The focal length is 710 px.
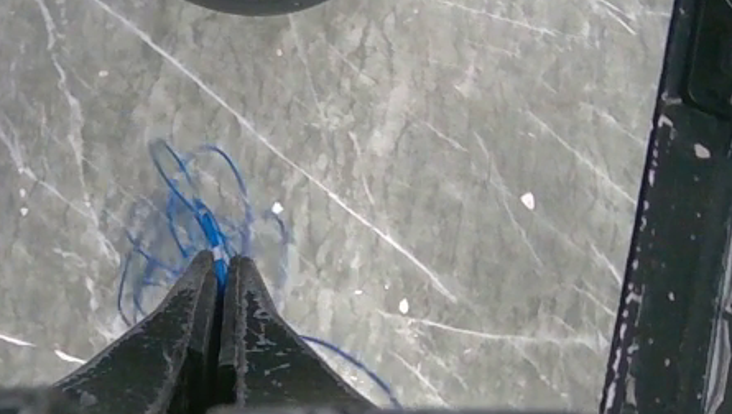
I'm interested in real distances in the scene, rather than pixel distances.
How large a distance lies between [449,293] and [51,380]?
0.236m

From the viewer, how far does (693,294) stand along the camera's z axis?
48.8 cm

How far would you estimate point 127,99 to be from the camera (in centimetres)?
40.6

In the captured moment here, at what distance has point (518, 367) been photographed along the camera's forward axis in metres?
0.448

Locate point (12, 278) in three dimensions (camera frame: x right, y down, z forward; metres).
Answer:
(-0.196, 0.040, 0.371)

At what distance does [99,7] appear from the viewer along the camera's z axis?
41.0 cm

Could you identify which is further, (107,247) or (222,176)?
(222,176)

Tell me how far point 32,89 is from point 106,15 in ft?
0.210

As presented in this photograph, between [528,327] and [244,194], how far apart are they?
191mm

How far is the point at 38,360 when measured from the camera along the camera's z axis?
0.369 meters

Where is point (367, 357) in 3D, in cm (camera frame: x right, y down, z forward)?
(-0.1, 8.7, 42.2)

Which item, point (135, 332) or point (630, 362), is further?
point (630, 362)

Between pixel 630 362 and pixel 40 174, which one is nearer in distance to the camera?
pixel 40 174

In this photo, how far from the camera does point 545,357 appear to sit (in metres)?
0.454

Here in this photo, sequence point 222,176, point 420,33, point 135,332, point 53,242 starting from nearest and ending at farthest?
point 135,332
point 53,242
point 222,176
point 420,33

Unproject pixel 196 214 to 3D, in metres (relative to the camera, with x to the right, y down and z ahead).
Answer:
(-0.099, 0.004, 0.407)

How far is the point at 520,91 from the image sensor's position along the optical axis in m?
0.480

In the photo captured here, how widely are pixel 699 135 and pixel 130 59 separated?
0.378m

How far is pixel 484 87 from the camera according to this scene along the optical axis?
18.64 inches

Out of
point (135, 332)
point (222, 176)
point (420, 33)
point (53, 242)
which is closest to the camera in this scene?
point (135, 332)

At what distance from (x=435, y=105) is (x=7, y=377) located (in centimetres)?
30.0

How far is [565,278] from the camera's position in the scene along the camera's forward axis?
18.37 inches

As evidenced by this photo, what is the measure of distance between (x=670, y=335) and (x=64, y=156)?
38.8 centimetres
